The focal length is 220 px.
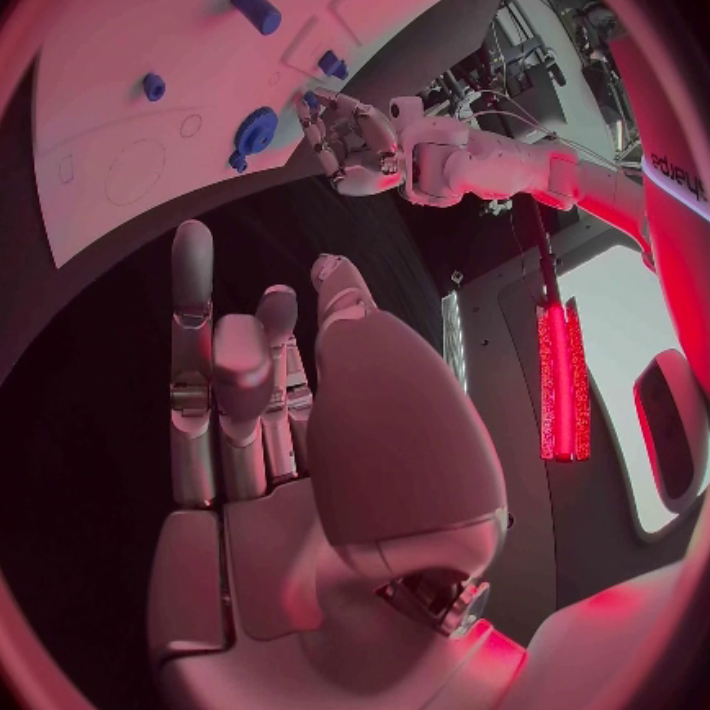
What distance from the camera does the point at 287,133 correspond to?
0.911ft

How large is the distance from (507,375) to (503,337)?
40.8 cm

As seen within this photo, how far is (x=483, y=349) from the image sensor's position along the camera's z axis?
2.217 meters

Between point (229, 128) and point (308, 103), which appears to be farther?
point (308, 103)

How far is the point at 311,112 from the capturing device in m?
0.218

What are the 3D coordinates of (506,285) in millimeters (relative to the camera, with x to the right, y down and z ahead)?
(1975, -698, 2446)

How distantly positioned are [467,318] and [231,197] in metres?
2.791

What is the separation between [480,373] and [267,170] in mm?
2326

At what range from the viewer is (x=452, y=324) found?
8.792 feet

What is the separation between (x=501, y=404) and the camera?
71.06 inches

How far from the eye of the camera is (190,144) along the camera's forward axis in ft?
0.472

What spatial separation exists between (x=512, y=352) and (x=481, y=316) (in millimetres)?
593

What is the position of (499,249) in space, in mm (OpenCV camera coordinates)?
(2041, -1148, 2587)

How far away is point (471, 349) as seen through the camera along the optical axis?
7.569 feet

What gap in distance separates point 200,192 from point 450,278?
3231mm

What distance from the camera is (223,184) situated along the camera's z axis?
0.270 metres

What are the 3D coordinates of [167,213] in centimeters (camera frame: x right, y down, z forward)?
(-25.3, -15.5, 20.7)

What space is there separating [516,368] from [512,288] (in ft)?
3.275

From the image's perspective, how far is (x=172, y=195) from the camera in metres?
0.178
